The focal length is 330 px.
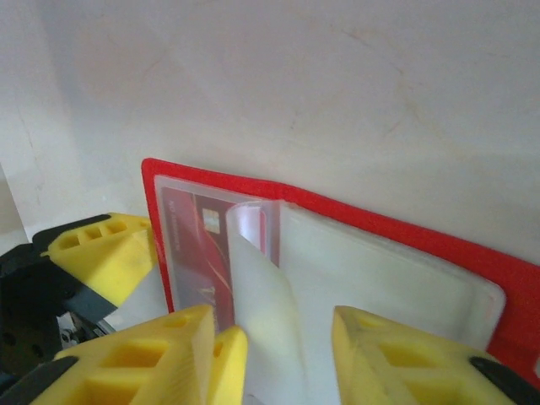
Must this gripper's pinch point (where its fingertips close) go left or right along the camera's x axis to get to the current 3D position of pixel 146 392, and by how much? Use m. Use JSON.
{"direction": "left", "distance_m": 0.021}

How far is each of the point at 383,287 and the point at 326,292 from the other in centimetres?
2.4

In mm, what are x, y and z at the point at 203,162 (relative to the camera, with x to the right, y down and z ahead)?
(-30, -19, 156)

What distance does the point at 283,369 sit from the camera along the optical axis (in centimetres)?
15.9

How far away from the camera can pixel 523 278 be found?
3.22 inches

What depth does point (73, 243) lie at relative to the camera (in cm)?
17.7

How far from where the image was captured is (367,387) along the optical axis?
0.210ft

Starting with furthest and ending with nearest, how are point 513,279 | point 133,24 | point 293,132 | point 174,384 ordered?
point 133,24, point 293,132, point 513,279, point 174,384

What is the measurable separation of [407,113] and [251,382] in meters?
0.168

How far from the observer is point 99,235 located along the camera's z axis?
18.4cm

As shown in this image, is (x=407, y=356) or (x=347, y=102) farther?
(x=347, y=102)

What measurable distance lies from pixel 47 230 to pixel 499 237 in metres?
0.203

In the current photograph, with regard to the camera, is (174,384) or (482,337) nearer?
(174,384)

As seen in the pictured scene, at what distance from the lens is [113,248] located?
0.177 meters

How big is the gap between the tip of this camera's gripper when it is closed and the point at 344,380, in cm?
2.4

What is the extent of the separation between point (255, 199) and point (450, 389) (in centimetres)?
8.8

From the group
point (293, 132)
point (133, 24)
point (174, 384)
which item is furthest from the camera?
point (133, 24)

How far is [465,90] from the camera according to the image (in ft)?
0.259

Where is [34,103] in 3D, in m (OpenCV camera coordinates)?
(-0.213, -0.090, 0.298)

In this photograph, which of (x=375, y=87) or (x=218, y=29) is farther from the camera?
(x=218, y=29)

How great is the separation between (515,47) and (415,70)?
2.1 cm

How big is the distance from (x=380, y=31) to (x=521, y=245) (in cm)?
6.5

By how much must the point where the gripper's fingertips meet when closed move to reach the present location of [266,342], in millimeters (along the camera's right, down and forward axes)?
(-2, 32, 62)

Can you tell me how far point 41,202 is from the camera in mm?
395

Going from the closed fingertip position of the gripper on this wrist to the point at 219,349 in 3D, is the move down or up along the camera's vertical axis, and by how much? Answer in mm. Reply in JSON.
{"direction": "down", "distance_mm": 18}

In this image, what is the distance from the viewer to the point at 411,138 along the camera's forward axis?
9.1 centimetres

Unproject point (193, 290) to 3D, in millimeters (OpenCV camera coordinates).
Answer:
(-38, 44, 167)
